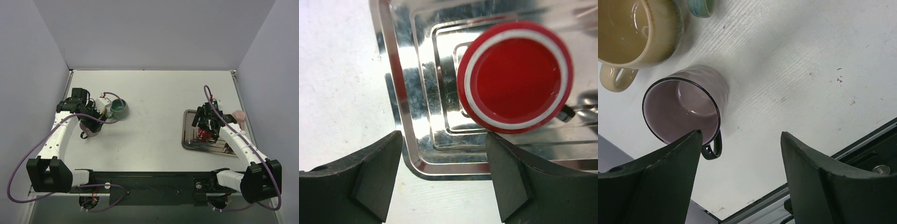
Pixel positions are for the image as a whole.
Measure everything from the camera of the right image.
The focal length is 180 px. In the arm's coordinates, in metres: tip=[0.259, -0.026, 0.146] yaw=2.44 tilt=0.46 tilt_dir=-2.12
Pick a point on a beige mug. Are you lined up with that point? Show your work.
Beige mug: pixel (635, 28)
Spot straight below the gripper: (751, 87)
Offset right in the image ≈ -0.143 m
Offset up in the image ≈ 0.079 m
Image right, in the arm's axes = (cos(yaw), sin(yaw)) = (cos(2.44), sin(2.44)) = (-0.764, 0.645)
Image up, in the arm's axes = (-sin(yaw), cos(yaw)) = (-0.645, -0.764)
Move = offset right × image right + offset up × image up = -0.143 × (-0.764, 0.645) + 0.079 × (-0.645, -0.764) = (0.058, -0.153) m
Goal = tip + move = (0.259, -0.026) + (0.058, -0.153) = (0.317, -0.179) m
Distance to move = √(0.058² + (-0.153)²) = 0.164 m
Lined up (within 0.02 m)? 0.164 ≥ 0.02, so no
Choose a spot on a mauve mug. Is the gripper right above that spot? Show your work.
Mauve mug: pixel (686, 107)
Spot straight below the gripper: (751, 87)
Offset right in the image ≈ -0.098 m
Offset up in the image ≈ -0.030 m
Image right, in the arm's axes = (cos(yaw), sin(yaw)) = (cos(2.44), sin(2.44)) = (-0.764, 0.645)
Image up, in the arm's axes = (-sin(yaw), cos(yaw)) = (-0.645, -0.764)
Move = offset right × image right + offset up × image up = -0.098 × (-0.764, 0.645) + (-0.030) × (-0.645, -0.764) = (0.094, -0.040) m
Goal = tip + move = (0.259, -0.026) + (0.094, -0.040) = (0.353, -0.066) m
Distance to move = √(0.094² + (-0.040)²) = 0.102 m
Lined up (within 0.02 m)? 0.102 ≥ 0.02, so no
